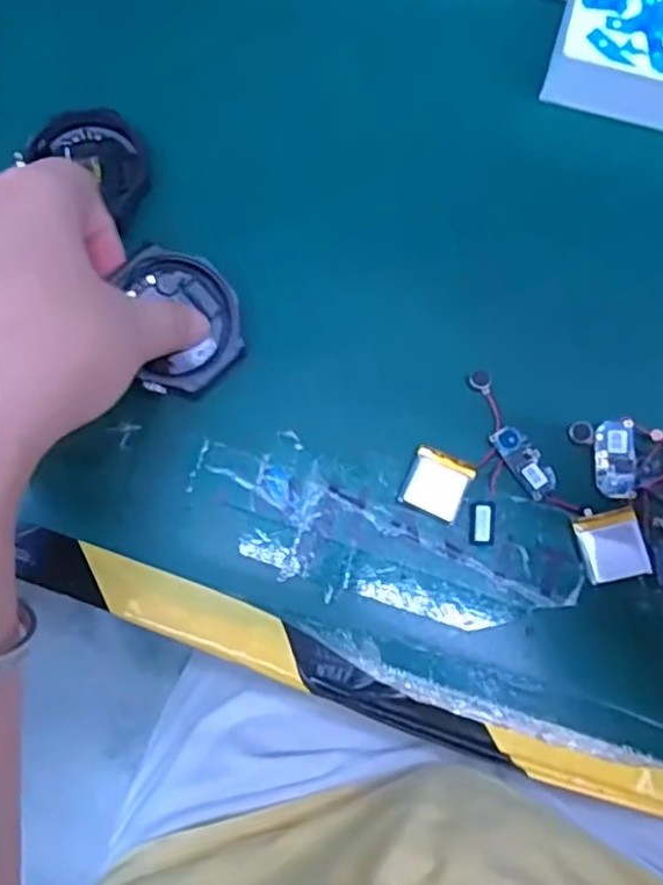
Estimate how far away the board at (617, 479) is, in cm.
24.9
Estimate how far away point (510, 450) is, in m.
0.252
